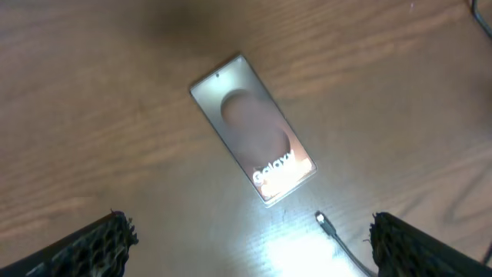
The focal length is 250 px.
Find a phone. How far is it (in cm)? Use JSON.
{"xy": [231, 95], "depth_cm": 29.4}
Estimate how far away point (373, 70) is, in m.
0.304
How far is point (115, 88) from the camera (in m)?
0.286
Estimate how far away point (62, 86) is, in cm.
28.3
